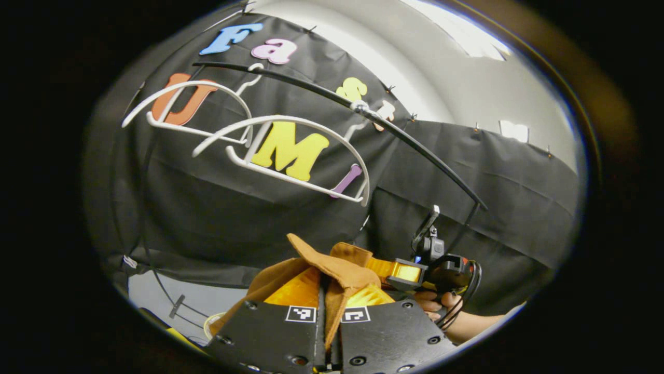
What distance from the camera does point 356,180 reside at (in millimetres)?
970

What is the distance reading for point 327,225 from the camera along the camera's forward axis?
0.982 metres

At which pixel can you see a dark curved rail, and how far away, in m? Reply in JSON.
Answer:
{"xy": [404, 135], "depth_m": 0.221}

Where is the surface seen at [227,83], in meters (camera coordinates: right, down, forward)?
(-0.400, -0.462, 0.407)

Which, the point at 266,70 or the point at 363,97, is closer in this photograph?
the point at 266,70

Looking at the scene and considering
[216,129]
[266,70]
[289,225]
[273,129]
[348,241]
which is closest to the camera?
[266,70]

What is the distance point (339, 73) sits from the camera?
0.635 meters

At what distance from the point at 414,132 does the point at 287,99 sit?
2.891ft

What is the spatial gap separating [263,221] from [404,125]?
1.136m

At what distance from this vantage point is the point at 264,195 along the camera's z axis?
0.699 meters

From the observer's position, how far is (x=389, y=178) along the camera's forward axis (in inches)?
40.12

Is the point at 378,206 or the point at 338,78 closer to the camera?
the point at 338,78

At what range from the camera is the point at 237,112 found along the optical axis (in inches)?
19.29

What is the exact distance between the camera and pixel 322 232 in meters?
0.987

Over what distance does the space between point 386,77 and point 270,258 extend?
1492mm

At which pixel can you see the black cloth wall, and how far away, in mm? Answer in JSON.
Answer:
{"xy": [218, 218], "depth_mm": 618}

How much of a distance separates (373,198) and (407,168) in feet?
1.053

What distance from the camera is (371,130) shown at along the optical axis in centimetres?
88.9

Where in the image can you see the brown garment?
(332, 268)

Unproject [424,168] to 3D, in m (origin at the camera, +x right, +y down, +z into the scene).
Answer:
(0.590, -0.152, 0.921)
